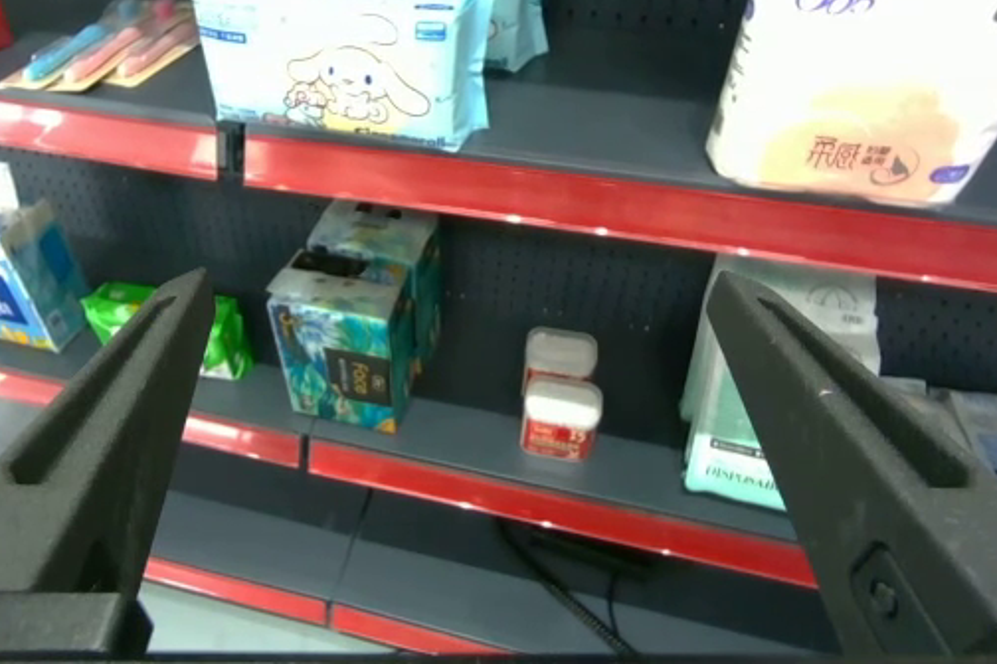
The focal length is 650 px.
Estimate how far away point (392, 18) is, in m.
0.42
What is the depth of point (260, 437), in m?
0.77
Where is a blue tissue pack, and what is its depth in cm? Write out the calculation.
Pixel: (343, 48)
Opposite edges: (197, 35), (479, 66)
Size in pixels = √((479 − 197)² + (66 − 35)²) = 284 px
Physical size ≈ 20.5 cm
Distance = focal length × physical size ÷ size in pixels = 650 × 20.5 ÷ 284 = 46.9 cm
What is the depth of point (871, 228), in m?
0.42
